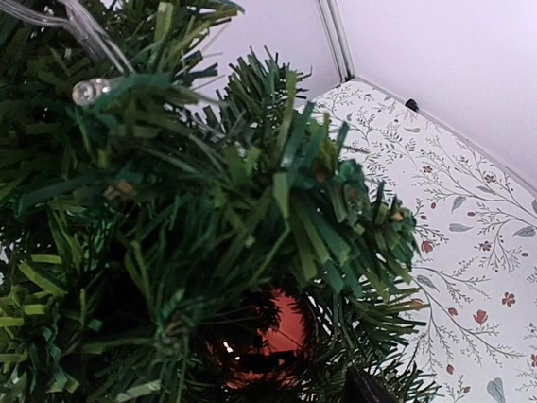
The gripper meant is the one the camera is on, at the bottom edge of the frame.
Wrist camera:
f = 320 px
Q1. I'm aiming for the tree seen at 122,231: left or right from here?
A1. left

